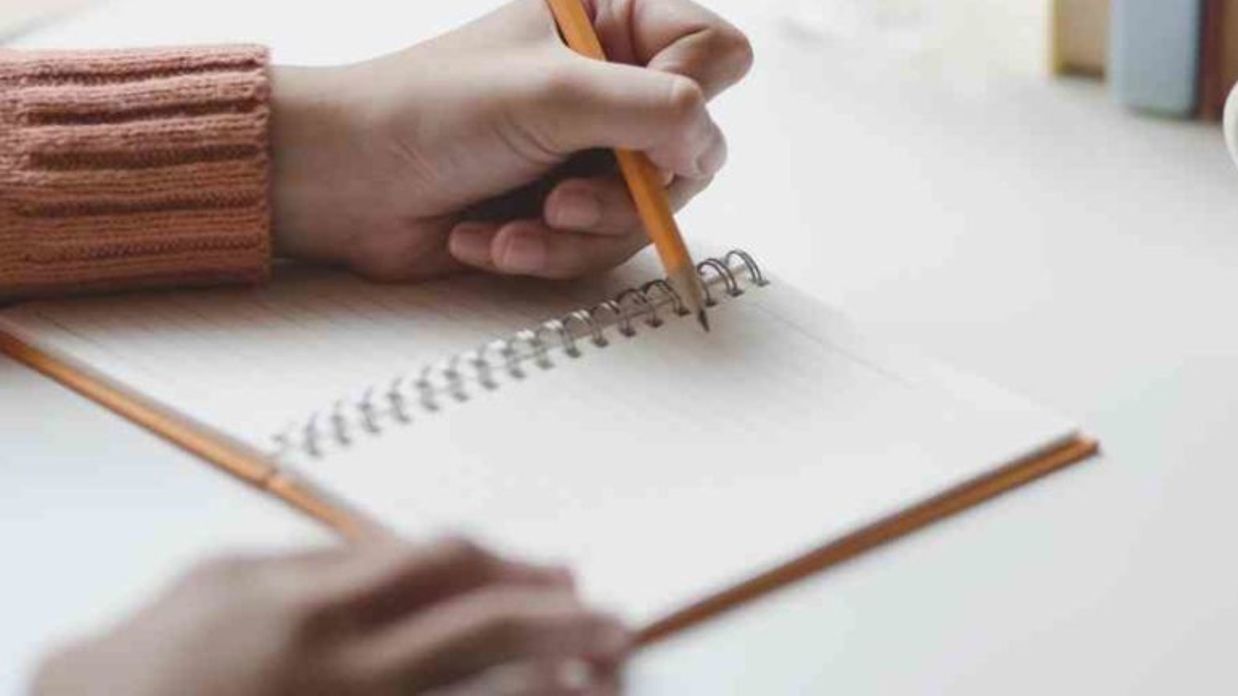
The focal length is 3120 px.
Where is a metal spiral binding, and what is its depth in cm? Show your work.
Location: (509, 359)
Edge pixels: (273, 447), (757, 266)
Span in the image = sqrt((757 - 273)**2 + (447 - 266)**2) = 517 px
True span ~ 12.2 cm
Distance from the camera = focal length * true span / span in the image = 3120 * 12.2 / 517 = 73.6 cm
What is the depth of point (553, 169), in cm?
80.0
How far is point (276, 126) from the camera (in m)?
0.795
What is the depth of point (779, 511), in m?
0.689
